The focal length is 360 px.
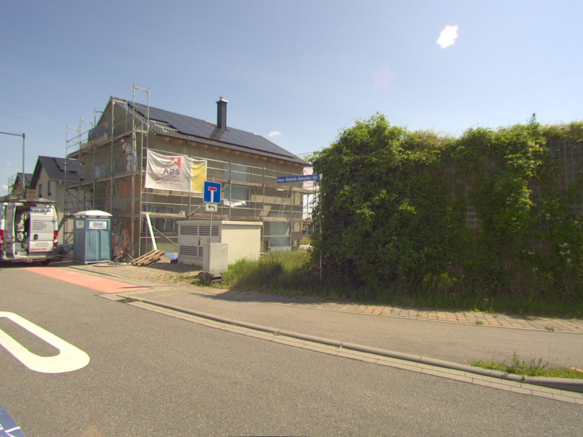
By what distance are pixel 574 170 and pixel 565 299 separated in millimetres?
2786

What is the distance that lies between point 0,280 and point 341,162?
1053 centimetres

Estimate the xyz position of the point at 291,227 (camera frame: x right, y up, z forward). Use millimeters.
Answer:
(-19, -552, 23794)

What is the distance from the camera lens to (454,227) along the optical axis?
29.0 ft

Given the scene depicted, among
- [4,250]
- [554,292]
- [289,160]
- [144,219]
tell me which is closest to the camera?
[554,292]

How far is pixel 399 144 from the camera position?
9.13 m

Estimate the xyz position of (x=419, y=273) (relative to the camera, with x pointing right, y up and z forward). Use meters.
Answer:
(3.05, -1.28, 8.85)

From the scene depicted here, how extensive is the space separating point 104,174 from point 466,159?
20381 millimetres

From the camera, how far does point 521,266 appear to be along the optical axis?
28.0 feet

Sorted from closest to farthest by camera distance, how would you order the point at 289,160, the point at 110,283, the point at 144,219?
1. the point at 110,283
2. the point at 144,219
3. the point at 289,160

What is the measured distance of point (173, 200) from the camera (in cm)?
1846

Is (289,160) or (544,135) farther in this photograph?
(289,160)

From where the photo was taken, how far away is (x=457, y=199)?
897 cm

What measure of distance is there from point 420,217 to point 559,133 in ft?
11.8

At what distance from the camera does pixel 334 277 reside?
904cm

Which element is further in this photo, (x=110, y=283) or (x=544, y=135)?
(x=110, y=283)

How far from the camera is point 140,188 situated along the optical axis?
16.1m

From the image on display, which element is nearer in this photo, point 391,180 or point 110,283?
point 391,180

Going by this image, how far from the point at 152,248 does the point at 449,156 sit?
46.0 ft

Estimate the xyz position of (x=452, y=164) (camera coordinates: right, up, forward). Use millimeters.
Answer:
(3905, 1288, 9104)

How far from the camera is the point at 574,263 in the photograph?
788cm

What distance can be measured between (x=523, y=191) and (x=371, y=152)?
3.41 metres

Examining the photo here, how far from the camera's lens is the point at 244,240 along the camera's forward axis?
1378 cm
